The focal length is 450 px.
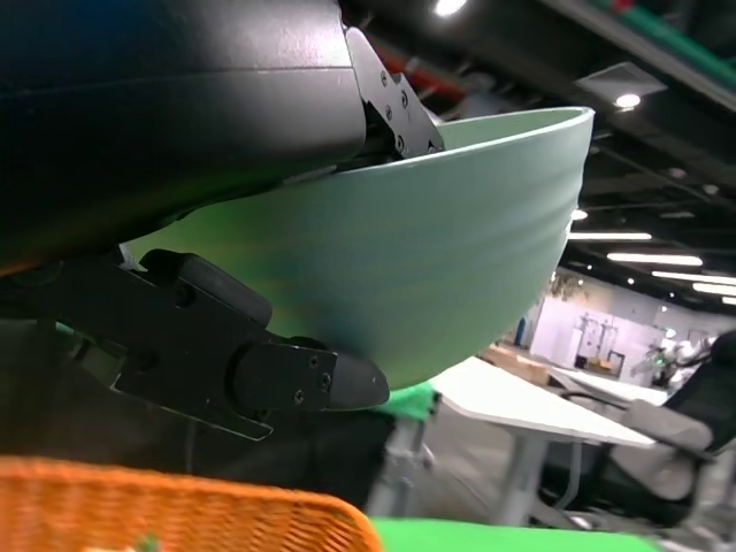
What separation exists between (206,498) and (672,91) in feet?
13.19

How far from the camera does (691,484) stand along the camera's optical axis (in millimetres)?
1458

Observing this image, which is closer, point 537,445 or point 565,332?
point 537,445

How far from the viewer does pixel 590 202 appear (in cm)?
513.1

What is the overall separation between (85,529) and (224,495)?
94mm

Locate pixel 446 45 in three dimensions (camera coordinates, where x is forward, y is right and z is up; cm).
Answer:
(329.4, 52.1, 169.9)

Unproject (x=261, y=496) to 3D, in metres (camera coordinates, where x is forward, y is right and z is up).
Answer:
(0.356, -0.091, -0.174)

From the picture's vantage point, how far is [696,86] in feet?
9.59

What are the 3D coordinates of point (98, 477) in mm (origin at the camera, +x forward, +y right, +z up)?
(325, -202, -146)

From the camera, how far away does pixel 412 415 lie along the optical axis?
0.87 metres

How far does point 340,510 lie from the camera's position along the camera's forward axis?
0.36 m

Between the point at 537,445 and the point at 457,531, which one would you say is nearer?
the point at 457,531

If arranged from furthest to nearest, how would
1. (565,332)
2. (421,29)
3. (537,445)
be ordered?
1. (565,332)
2. (421,29)
3. (537,445)

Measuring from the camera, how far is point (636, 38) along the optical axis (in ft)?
8.85

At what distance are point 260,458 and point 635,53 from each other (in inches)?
127.70

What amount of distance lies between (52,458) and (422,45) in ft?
11.57

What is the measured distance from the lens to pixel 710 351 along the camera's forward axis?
5.776 feet

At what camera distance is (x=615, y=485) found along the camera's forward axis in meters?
1.57

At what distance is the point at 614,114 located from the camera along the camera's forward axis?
3495 mm

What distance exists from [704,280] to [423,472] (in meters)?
5.42

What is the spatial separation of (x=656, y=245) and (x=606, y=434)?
4.77m

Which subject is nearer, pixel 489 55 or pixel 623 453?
pixel 623 453

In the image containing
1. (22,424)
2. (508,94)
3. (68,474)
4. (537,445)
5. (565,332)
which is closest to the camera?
(68,474)
